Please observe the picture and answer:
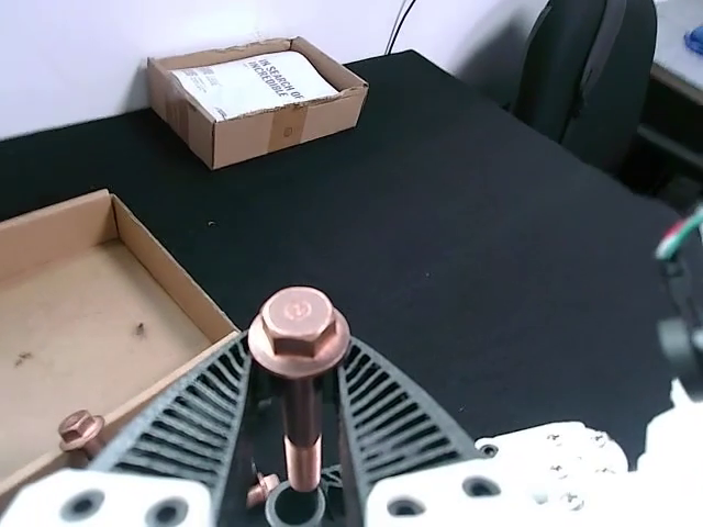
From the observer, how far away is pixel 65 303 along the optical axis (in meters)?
0.423

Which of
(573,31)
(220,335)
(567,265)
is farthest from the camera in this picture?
(573,31)

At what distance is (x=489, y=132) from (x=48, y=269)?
2.094 feet

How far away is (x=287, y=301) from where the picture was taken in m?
0.119

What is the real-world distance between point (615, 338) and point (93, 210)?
0.522 metres

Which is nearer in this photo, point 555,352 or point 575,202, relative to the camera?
point 555,352

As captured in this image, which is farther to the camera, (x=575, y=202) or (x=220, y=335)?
(x=575, y=202)

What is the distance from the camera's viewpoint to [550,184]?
0.709 meters

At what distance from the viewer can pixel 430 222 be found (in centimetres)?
59.7

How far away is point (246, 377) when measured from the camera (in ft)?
0.361

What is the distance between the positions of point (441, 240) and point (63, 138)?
1.506ft

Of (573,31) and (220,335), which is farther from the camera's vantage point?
(573,31)

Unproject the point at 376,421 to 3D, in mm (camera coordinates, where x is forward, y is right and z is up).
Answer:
(97, 4, -31)

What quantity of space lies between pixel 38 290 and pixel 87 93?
0.266 m

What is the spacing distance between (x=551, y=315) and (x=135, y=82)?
0.551m

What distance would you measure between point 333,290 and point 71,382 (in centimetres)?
23.3

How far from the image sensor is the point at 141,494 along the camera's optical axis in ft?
0.241

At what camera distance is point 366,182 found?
2.079 feet

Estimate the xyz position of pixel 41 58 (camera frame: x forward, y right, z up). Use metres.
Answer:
(0.517, -0.326, 0.212)

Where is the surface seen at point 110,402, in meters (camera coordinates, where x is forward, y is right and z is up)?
(0.374, -0.182, -0.105)

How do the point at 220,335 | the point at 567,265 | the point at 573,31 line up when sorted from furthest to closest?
1. the point at 573,31
2. the point at 567,265
3. the point at 220,335

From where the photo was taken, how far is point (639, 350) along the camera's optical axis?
0.507m

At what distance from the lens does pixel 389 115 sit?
2.543ft
